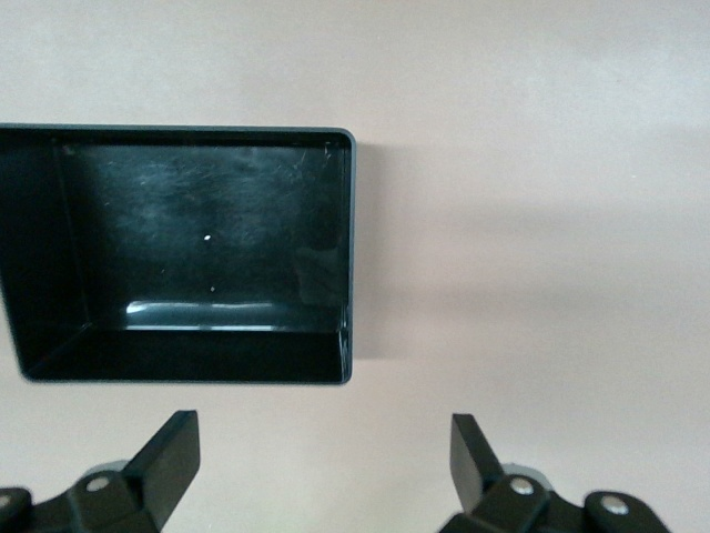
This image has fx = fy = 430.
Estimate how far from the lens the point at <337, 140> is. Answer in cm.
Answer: About 40.0 centimeters.
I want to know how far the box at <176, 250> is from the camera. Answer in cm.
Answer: Maybe 46.6 centimeters.
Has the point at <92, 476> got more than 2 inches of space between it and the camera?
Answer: Yes.
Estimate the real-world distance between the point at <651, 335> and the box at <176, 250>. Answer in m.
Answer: Looks like 0.565 meters.
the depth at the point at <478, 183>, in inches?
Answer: Estimated at 18.1 inches.
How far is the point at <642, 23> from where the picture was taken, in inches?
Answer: 16.5 inches.
